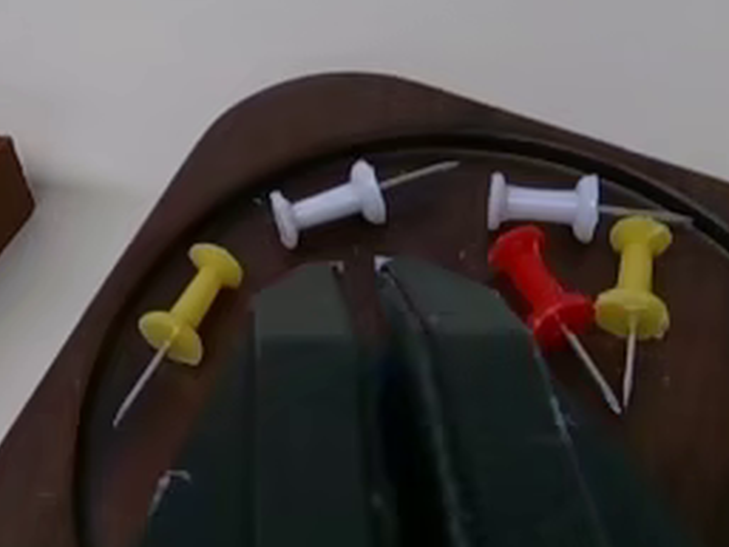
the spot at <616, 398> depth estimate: 13.3 centimetres
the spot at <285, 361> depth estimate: 7.7 centimetres
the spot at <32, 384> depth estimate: 13.9 centimetres
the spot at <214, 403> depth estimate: 7.7 centimetres
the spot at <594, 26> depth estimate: 17.8 centimetres
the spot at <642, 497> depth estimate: 7.1 centimetres
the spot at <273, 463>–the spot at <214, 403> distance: 1.1 centimetres
